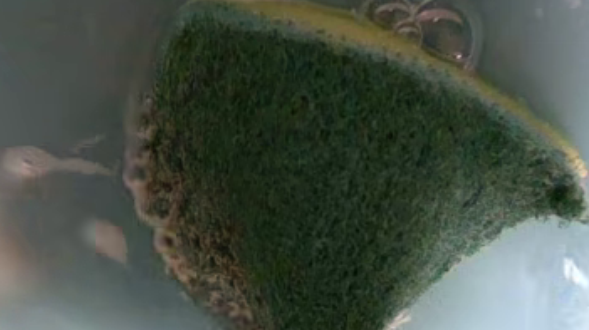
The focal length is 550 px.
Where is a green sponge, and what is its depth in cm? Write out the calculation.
Location: (341, 163)
Edges: (163, 48), (419, 295)
Size in pixels = √((419 - 163)² + (295 - 48)²) = 356 px
Real size ≈ 5.2 cm
Distance from the camera = focal length × real size / size in pixels = 550 × 5.2 / 356 = 8.0 cm
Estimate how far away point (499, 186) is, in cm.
8.1
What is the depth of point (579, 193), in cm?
9.1
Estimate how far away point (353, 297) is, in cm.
7.9
